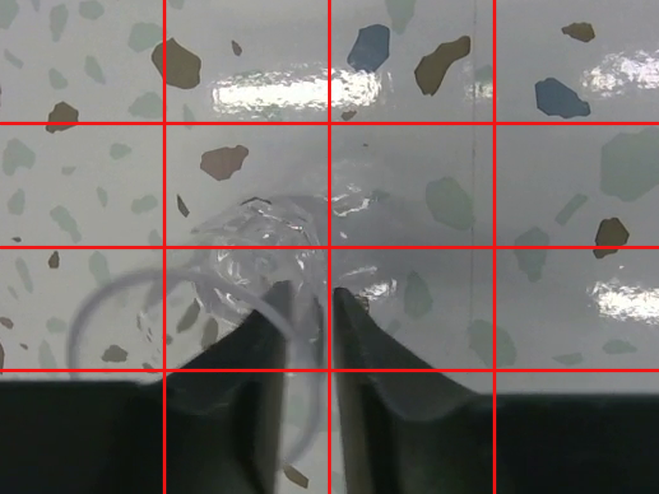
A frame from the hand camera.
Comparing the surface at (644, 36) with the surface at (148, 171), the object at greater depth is the surface at (148, 171).
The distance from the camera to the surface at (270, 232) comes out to 0.179 meters.
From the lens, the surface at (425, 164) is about 0.159 meters away.
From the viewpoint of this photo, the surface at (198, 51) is 0.172 meters away.
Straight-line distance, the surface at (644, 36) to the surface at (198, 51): 0.135 meters.
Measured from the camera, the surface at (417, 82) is 0.152 meters away.
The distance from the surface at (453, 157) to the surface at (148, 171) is 0.116 meters.
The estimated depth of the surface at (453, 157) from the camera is 0.155 meters.
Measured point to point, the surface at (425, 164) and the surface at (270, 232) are 0.059 meters apart.
